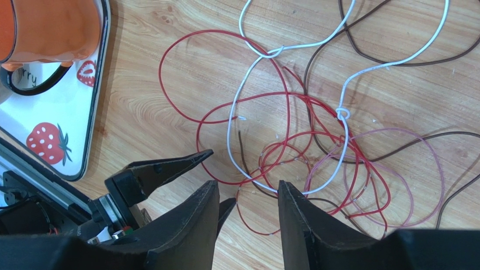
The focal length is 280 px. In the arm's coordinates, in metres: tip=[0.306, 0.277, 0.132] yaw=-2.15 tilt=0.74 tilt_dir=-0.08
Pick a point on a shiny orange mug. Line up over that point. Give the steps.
Shiny orange mug: at (27, 31)
Spot straight below the gripper: (300, 145)
Offset right in the image ≈ -0.221 m
Offset up in the image ≈ 0.100 m
Image right, in the arm's axes = (cos(yaw), sin(yaw)) = (cos(-2.15), sin(-2.15)) = (-0.547, -0.837)
Image up, in the arm's axes = (-sin(yaw), cos(yaw)) = (0.837, -0.547)
Move = offset right · image right + offset up · image up = -0.221 · (-0.547, -0.837) + 0.100 · (0.837, -0.547) = (0.205, 0.130) m
Goal = tip + move = (0.306, 0.277) + (0.205, 0.130) = (0.511, 0.407) m
Length of the move = √(0.205² + 0.130²) = 0.243 m
Lined up already (within 0.02 m)? 0.243 ≥ 0.02, so no
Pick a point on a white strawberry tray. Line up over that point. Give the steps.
White strawberry tray: at (47, 120)
Spot straight below the gripper: (300, 145)
Offset right in the image ≈ -0.359 m
Offset up in the image ≈ 0.006 m
Image right, in the arm's axes = (cos(yaw), sin(yaw)) = (cos(-2.15), sin(-2.15)) = (-0.547, -0.837)
Image up, in the arm's axes = (-sin(yaw), cos(yaw)) = (0.837, -0.547)
Move = offset right · image right + offset up · image up = -0.359 · (-0.547, -0.837) + 0.006 · (0.837, -0.547) = (0.201, 0.297) m
Goal = tip + move = (0.306, 0.277) + (0.201, 0.297) = (0.507, 0.574) m
Length of the move = √(0.201² + 0.297²) = 0.359 m
Lined up already (within 0.02 m)? 0.359 ≥ 0.02, so no
